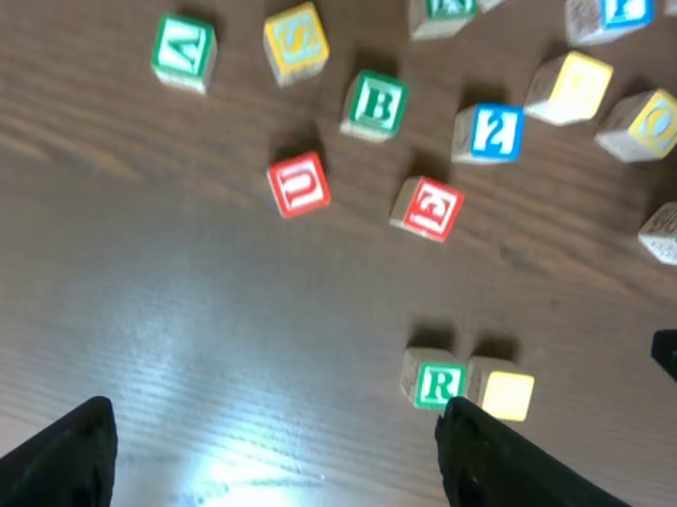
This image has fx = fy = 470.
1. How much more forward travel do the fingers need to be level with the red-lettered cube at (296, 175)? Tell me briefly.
Still 19.6 cm.
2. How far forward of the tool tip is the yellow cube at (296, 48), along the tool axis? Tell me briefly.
About 21.8 cm.
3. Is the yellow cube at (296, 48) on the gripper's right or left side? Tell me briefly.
right
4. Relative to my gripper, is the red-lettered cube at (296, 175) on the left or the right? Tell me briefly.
The answer is right.
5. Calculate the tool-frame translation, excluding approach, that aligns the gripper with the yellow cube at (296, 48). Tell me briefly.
It's 1.3 cm to the right and 6.3 cm up.
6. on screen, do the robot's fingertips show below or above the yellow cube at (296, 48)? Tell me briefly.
The robot's fingertips appear below the yellow cube at (296, 48) in the shot.
